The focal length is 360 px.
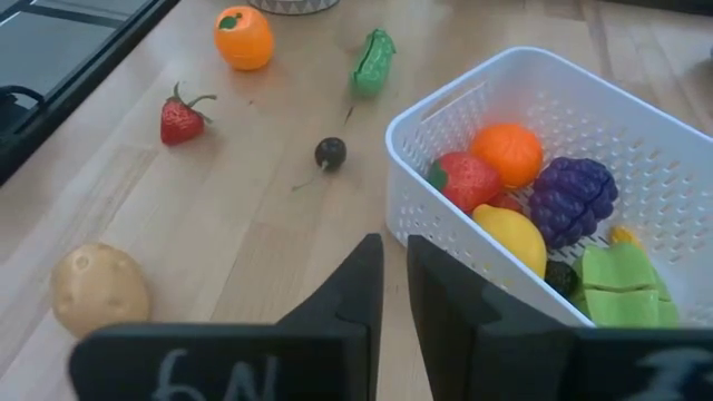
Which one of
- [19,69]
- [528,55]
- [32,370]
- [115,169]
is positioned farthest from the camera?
[19,69]

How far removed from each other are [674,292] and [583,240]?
0.205 feet

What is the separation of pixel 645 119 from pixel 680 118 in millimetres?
188

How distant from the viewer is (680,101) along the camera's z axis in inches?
14.00

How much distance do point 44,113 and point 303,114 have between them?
0.217m

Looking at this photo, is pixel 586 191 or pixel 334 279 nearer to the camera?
pixel 334 279

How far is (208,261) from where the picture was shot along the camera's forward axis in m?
0.238

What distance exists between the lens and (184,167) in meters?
0.280

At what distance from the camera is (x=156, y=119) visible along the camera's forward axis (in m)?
0.308

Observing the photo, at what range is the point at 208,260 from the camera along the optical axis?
0.238 meters

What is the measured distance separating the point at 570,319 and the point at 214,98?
28.6 centimetres

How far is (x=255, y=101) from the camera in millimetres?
326

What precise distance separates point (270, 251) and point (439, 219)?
0.121 meters

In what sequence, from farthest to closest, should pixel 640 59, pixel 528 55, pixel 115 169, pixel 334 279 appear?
1. pixel 640 59
2. pixel 115 169
3. pixel 528 55
4. pixel 334 279

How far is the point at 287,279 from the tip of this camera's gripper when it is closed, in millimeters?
140

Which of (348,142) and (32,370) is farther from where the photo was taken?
(348,142)

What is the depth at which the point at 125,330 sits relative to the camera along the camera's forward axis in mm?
34

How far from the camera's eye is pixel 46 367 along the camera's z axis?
198mm

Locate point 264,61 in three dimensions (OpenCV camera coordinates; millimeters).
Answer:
(-86, -130, 343)

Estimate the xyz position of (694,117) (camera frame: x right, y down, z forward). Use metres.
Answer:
(0.327, -0.077, 0.344)

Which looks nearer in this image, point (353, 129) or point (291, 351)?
point (291, 351)

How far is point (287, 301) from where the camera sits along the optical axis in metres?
0.225

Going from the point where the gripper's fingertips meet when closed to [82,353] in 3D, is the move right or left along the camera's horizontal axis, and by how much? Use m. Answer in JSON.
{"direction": "left", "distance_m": 0.036}

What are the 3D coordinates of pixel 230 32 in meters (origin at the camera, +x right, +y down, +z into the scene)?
(-0.109, -0.144, 0.313)

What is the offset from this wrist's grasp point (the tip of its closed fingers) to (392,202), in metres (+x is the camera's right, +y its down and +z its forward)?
(0.012, -0.016, 0.108)

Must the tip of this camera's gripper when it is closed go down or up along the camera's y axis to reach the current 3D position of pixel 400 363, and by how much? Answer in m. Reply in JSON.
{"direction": "down", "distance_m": 0.078}

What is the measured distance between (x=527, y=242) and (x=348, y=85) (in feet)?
0.721
